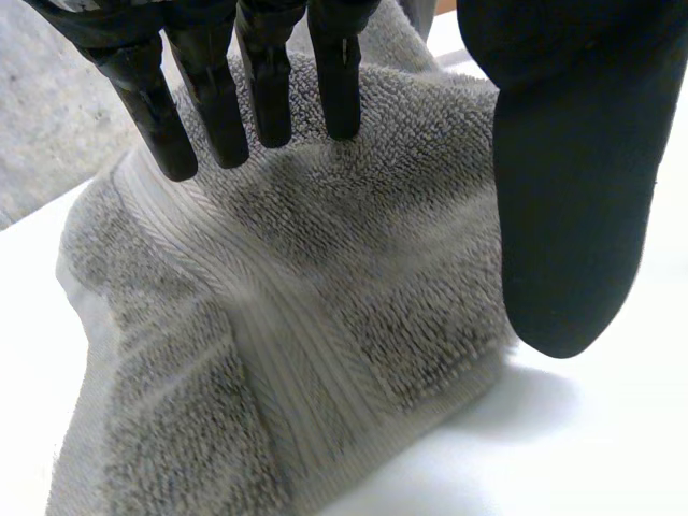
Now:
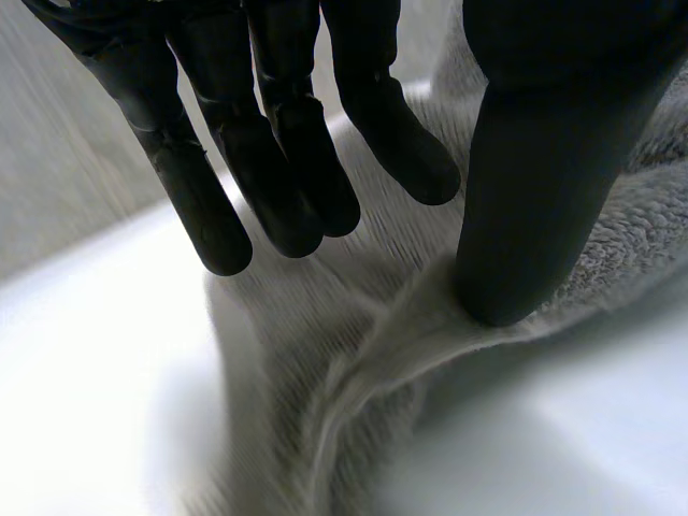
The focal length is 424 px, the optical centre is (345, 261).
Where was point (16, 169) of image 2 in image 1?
out of view
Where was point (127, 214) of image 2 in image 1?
[10, 219]
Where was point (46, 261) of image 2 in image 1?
out of view
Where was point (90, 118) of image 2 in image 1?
out of view
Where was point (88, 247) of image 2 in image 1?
out of view
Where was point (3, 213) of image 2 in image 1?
out of view
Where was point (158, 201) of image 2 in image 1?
[45, 202]
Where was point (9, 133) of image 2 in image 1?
out of view
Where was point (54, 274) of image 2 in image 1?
out of view
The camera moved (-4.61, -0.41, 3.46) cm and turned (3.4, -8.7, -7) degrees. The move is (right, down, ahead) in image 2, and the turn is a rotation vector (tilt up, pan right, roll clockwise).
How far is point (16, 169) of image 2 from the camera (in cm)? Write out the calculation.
Same point in image 1: out of view, so can't triangulate
Depth by eye ~ 56.4 cm
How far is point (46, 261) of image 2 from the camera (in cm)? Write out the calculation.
Same point in image 1: out of view, so can't triangulate
Depth by eye ~ 59.4 cm
